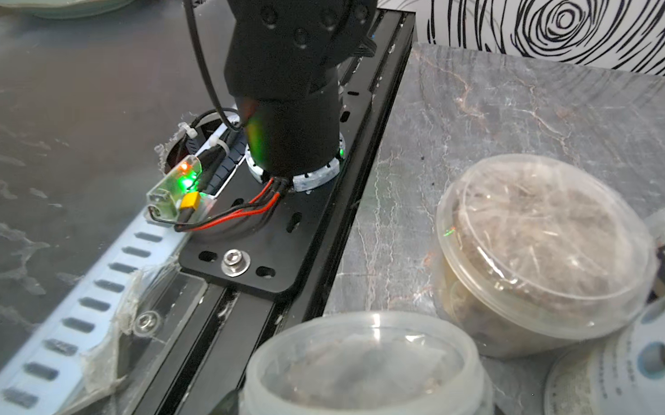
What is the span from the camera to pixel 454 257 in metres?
0.11

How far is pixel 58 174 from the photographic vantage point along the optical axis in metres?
0.24

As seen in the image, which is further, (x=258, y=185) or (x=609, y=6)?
(x=609, y=6)

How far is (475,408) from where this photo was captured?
2.51 inches

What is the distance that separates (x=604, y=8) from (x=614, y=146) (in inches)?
8.73

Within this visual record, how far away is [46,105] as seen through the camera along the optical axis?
29.8 centimetres

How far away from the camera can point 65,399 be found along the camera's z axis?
13.7 centimetres

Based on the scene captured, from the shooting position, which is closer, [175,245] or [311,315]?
[311,315]

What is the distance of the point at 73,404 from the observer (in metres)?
0.14

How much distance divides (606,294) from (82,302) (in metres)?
0.24

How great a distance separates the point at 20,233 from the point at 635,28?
2.024ft

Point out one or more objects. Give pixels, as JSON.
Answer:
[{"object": "clear-lidded jar", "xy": [366, 397]}]

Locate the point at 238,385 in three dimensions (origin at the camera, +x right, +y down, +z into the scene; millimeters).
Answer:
(-44, 78, 139)

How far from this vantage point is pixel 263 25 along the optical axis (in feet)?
0.46

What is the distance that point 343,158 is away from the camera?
0.730 ft

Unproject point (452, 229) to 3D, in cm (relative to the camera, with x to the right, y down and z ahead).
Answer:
(4.8, 0.8, 11.7)

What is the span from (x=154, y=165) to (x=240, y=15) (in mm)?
146

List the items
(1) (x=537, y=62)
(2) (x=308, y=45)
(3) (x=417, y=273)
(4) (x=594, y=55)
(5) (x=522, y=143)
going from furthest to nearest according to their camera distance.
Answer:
(4) (x=594, y=55) > (1) (x=537, y=62) > (5) (x=522, y=143) > (3) (x=417, y=273) > (2) (x=308, y=45)
